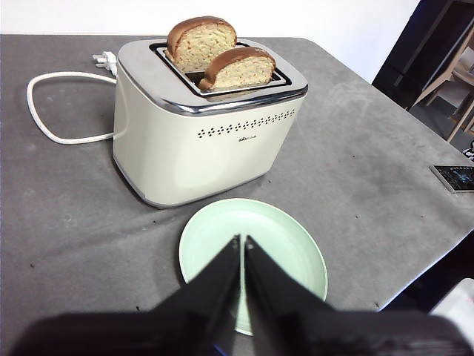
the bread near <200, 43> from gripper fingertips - 35.8cm.
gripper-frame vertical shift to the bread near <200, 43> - 8.2cm up.
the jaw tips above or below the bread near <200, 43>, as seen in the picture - Below.
